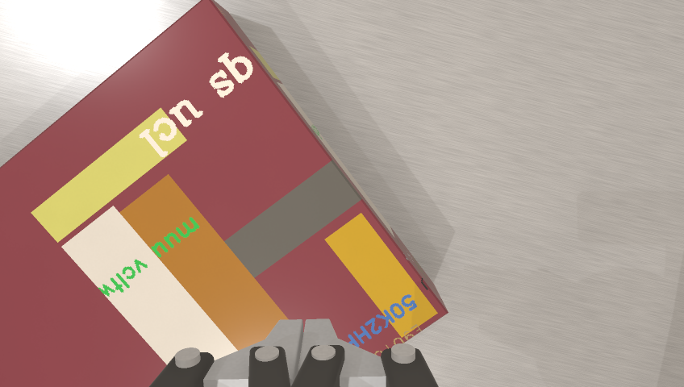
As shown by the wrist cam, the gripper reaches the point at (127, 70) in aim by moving up.
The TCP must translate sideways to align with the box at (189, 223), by 6 centimeters to the left.
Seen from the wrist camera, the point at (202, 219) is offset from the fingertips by 5 centimeters to the left.
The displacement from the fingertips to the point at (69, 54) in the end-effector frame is 12 centimeters to the left, 7 centimeters up and 13 centimeters forward.
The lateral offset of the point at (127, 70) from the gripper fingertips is 8 centimeters to the left.
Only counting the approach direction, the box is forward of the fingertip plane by 9 centimeters.
